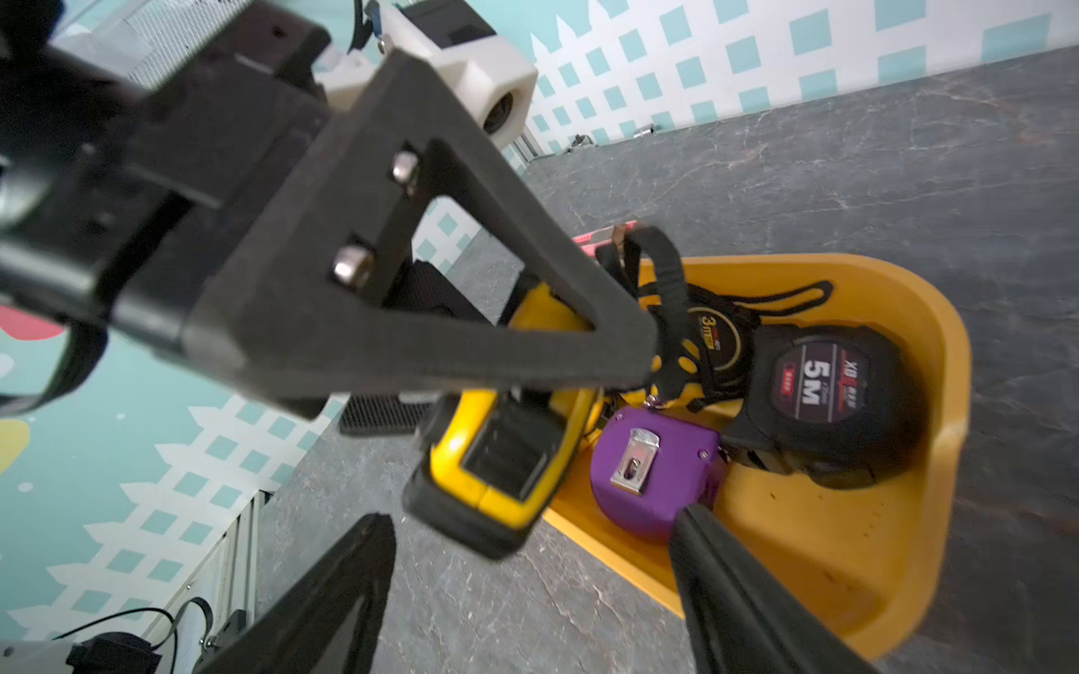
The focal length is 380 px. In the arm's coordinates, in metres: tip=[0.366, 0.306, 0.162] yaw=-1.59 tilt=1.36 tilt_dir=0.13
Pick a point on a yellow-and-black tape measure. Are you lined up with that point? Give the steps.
Yellow-and-black tape measure: pixel (497, 467)
Going straight down, the gripper lands at: (533, 541)
Gap right in the image ≈ 0.008 m (as if seen from straight overhead; perspective puts the point's pixel left of the landing spot)
Gap up in the image ≈ 0.004 m
Image right, in the arm's axes = (cos(yaw), sin(yaw)) = (cos(-1.59), sin(-1.59)) = (-0.019, -1.000)
Image up, in the arm's axes = (-sin(yaw), cos(yaw)) = (1.000, -0.019)
Move = gap right × image right + gap up × image up = 0.008 × (-0.019, -1.000) + 0.004 × (1.000, -0.019) = (0.004, -0.008) m
Target = tip + move = (0.366, 0.306) + (0.004, -0.008) = (0.370, 0.298) m
Length of the move = √(0.004² + (-0.008)²) = 0.009 m
Lined up (within 0.02 m)? 0.009 < 0.02, so yes
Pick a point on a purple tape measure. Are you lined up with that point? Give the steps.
Purple tape measure: pixel (647, 472)
Going straight down, the gripper lands at: (533, 541)
Gap right in the image ≈ -0.002 m
Gap up in the image ≈ 0.070 m
Image right, in the arm's axes = (cos(yaw), sin(yaw)) = (cos(-1.59), sin(-1.59)) = (-0.019, -1.000)
Image up, in the arm's axes = (-sin(yaw), cos(yaw)) = (1.000, -0.019)
Move = gap right × image right + gap up × image up = -0.002 × (-0.019, -1.000) + 0.070 × (1.000, -0.019) = (0.070, 0.001) m
Target = tip + move = (0.366, 0.306) + (0.070, 0.001) = (0.436, 0.307) m
Length of the move = √(0.070² + 0.001²) = 0.070 m
Lined up (within 0.02 m)? 0.070 ≥ 0.02, so no
